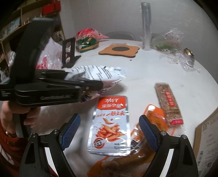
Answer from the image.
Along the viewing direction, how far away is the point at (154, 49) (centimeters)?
The depth is 40.8 centimeters.
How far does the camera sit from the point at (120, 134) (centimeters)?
11.9 centimeters, roughly.
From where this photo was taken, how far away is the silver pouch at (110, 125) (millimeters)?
Approximately 133 millimeters.
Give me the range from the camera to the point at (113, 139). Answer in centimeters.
Depth: 11.6 centimeters.
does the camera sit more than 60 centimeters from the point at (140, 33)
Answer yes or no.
Yes
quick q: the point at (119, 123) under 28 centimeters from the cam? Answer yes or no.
Yes
